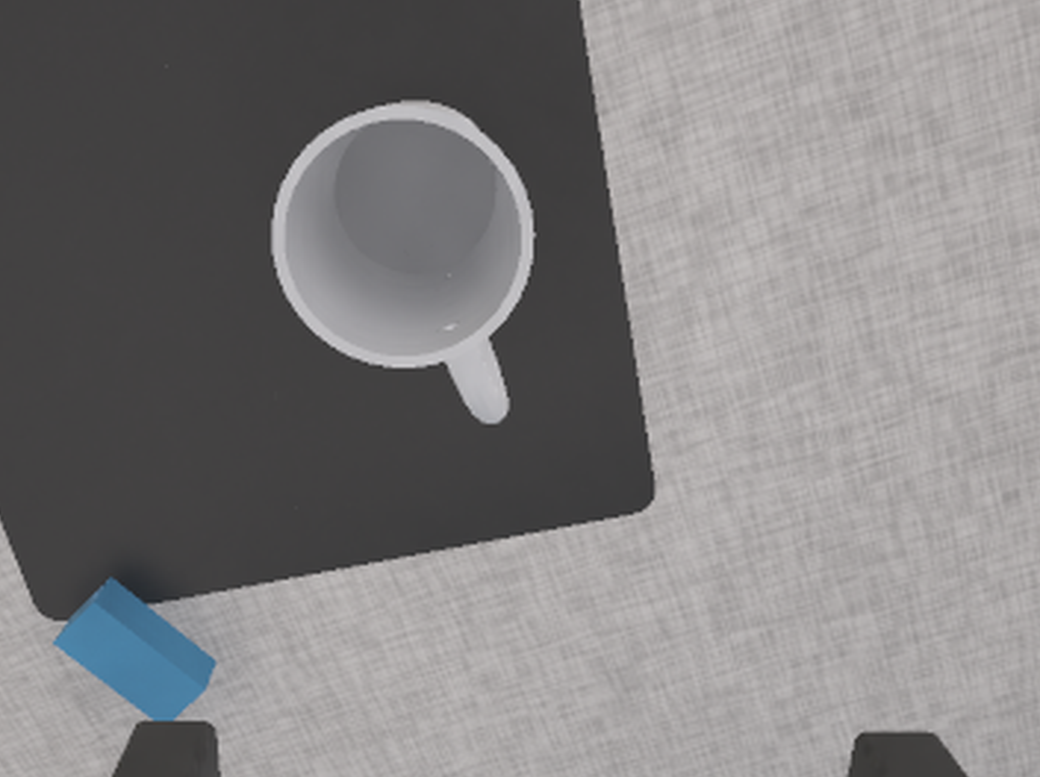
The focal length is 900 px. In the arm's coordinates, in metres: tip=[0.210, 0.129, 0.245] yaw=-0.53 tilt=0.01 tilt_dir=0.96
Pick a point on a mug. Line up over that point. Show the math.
Mug: at (408, 242)
Going straight down, the gripper lands at: (475, 347)
Gap right in the image ≈ -0.022 m
Gap up in the image ≈ 0.015 m
Image right, in the arm's axes = (cos(yaw), sin(yaw)) = (cos(-0.53), sin(-0.53)) = (0.863, -0.506)
Image up, in the arm's axes = (-sin(yaw), cos(yaw)) = (0.506, 0.863)
Move = gap right × image right + gap up × image up = -0.022 × (0.863, -0.506) + 0.015 × (0.506, 0.863) = (-0.011, 0.024) m
Target = tip + move = (0.210, 0.129) + (-0.011, 0.024) = (0.199, 0.153) m
Distance to move = √((-0.011)² + 0.024²) = 0.026 m
Lined up already (within 0.02 m)? 0.026 ≥ 0.02, so no
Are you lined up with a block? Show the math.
Block: at (136, 651)
Going straight down, the gripper lands at: (475, 347)
Gap right in the image ≈ -0.135 m
Gap up in the image ≈ -0.153 m
Image right, in the arm's axes = (cos(yaw), sin(yaw)) = (cos(-0.53), sin(-0.53)) = (0.863, -0.506)
Image up, in the arm's axes = (-sin(yaw), cos(yaw)) = (0.506, 0.863)
Move = gap right × image right + gap up × image up = -0.135 × (0.863, -0.506) + (-0.153) × (0.506, 0.863) = (-0.194, -0.064) m
Target = tip + move = (0.210, 0.129) + (-0.194, -0.064) = (0.016, 0.065) m
Distance to move = √((-0.194)² + (-0.064)²) = 0.204 m
Lined up (within 0.02 m)? 0.204 ≥ 0.02, so no
